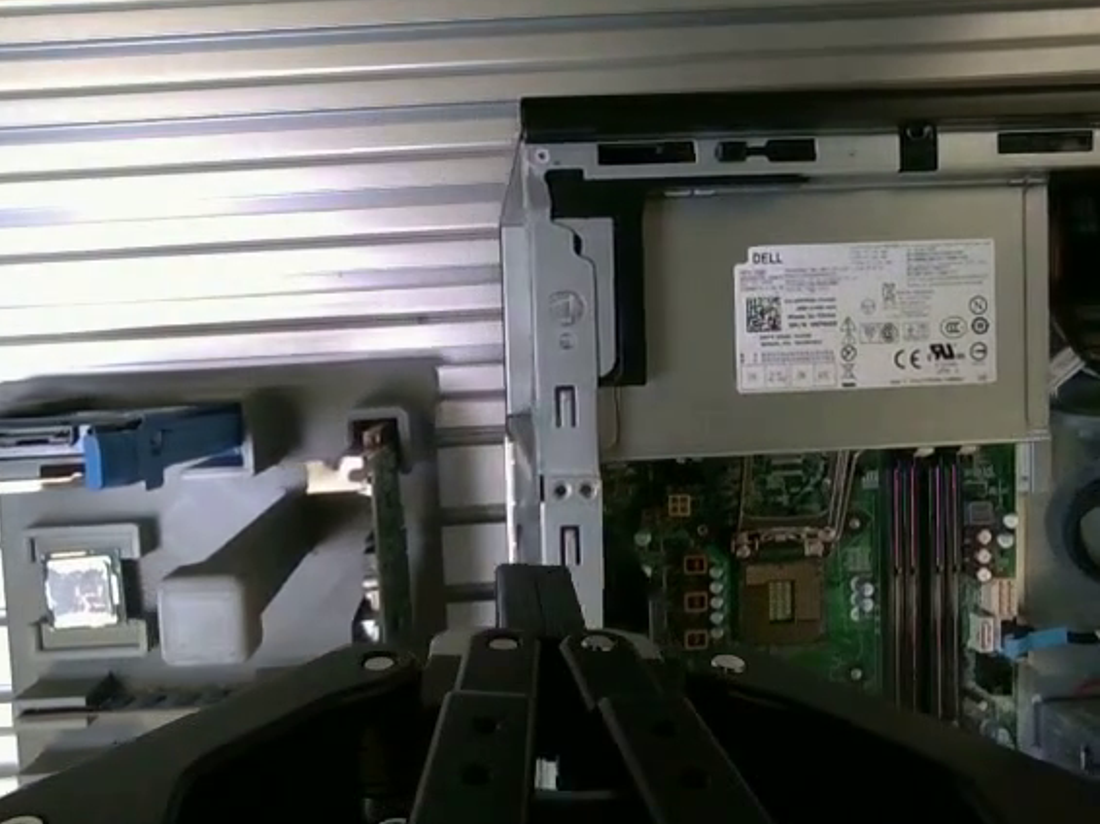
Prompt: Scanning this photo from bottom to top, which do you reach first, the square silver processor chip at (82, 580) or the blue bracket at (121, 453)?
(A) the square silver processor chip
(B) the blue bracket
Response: A

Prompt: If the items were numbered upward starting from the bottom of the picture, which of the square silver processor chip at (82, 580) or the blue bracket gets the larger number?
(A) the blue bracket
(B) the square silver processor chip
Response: A

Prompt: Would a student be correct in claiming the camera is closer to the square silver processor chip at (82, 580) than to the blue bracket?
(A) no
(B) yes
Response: A

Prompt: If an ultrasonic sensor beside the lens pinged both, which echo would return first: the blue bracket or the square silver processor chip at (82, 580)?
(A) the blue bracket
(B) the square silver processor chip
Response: A

